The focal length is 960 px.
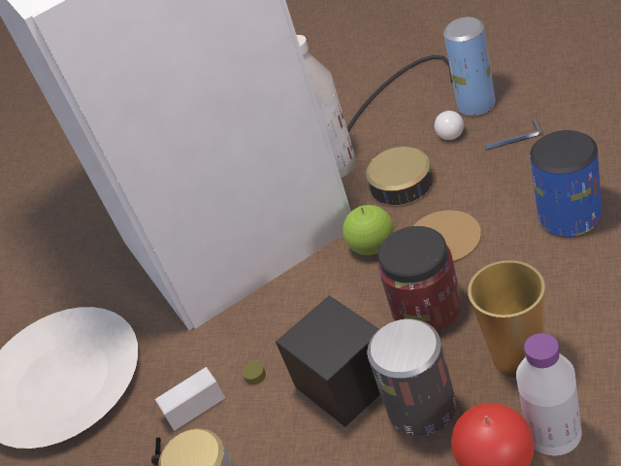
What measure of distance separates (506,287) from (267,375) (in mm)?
296

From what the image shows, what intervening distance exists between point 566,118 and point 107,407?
707 millimetres

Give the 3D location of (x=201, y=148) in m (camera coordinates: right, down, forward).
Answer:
(-0.122, -0.095, 1.068)

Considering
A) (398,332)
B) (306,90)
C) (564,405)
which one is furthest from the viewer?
(306,90)

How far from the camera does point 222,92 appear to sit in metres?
1.046

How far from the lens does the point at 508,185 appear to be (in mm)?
1243

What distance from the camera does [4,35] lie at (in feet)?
6.272

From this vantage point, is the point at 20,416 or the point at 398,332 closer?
the point at 398,332

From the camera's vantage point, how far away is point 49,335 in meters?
1.246

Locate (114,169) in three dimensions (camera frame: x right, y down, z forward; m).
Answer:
(-0.210, -0.068, 1.023)

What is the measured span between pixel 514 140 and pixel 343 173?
23.3 cm

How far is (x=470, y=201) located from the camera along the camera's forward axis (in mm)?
1240

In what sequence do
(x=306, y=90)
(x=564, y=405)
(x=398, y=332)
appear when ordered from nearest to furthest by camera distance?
(x=564, y=405)
(x=398, y=332)
(x=306, y=90)

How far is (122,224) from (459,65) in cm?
49.4

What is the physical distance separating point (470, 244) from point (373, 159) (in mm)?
192

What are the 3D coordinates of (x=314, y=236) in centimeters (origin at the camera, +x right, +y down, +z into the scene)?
(0.6, 0.4, 123.0)

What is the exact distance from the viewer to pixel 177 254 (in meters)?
1.128

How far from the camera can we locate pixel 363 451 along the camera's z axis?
1015 millimetres

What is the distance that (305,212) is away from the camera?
1.200m

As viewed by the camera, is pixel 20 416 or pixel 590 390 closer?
pixel 590 390

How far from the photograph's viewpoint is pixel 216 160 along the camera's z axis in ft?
3.571

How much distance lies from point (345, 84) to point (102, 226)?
1.413 ft
